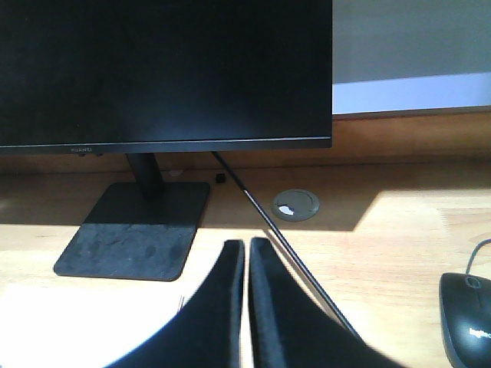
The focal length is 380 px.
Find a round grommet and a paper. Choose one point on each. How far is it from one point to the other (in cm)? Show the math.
Round grommet: pixel (296, 205), depth ~ 54.0 cm
Paper: pixel (77, 330), depth ~ 42.0 cm
Difference in the image plane ~ 28.6 cm
Depth difference = 54.0 - 42.0 = 12.0 cm
Total distance = sqrt(difference in the image plane**2 + depth difference**2) = sqrt(28.6**2 + 12.0**2) = 31.0 cm
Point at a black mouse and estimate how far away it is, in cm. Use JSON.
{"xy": [468, 318], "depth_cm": 34.3}
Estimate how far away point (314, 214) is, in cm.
52.1
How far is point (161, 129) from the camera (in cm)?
39.0
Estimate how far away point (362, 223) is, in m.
0.496
